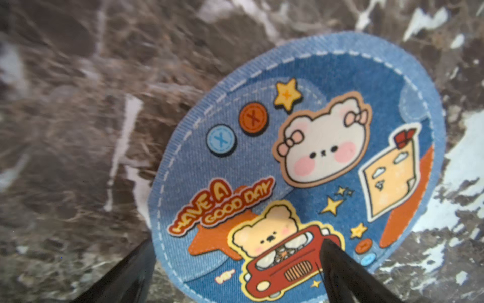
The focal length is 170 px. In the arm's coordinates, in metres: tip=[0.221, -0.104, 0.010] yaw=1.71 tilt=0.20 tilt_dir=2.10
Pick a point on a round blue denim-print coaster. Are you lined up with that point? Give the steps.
Round blue denim-print coaster: at (301, 157)
Spot straight below the gripper: (237, 243)
Offset right in the image ≈ 0.032 m
Offset up in the image ≈ 0.049 m
Image right, in the arm's axes = (cos(yaw), sin(yaw)) = (cos(1.71), sin(1.71)) = (-0.139, 0.990)
Image up, in the arm's axes = (-sin(yaw), cos(yaw)) = (-0.990, -0.139)
Move = offset right · image right + offset up · image up = 0.032 · (-0.139, 0.990) + 0.049 · (-0.990, -0.139) = (-0.053, 0.025) m
Goal = tip + move = (0.221, -0.104) + (-0.053, 0.025) = (0.168, -0.079) m
Length of the move = √((-0.053)² + 0.025²) = 0.059 m
Lined up (within 0.02 m)? 0.059 ≥ 0.02, so no
